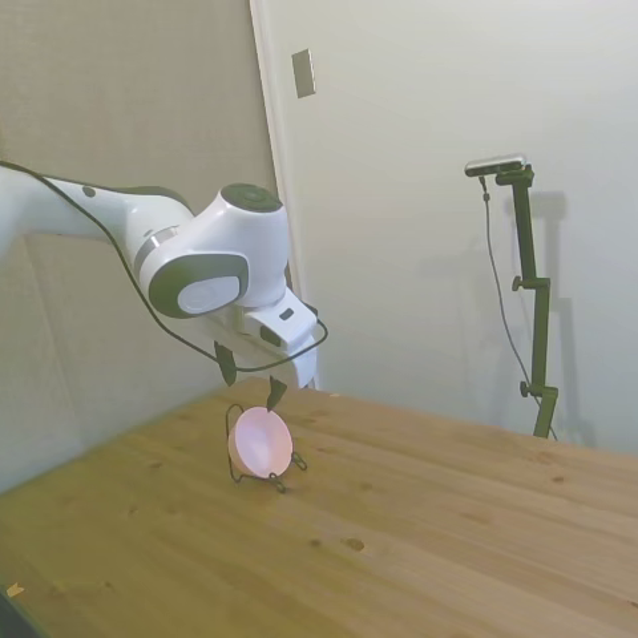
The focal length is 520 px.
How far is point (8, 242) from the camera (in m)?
0.45
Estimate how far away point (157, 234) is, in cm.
56.5
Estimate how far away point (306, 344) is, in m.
0.67
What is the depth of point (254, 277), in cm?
60.6
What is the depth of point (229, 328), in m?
0.72
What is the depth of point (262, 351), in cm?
70.5
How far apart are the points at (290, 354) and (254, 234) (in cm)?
16.6
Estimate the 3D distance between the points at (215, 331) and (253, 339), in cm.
7.1
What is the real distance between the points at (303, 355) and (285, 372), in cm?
4.8
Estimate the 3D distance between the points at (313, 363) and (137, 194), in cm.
29.9
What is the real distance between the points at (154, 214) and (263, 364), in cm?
24.7
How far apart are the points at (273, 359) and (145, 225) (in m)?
0.24
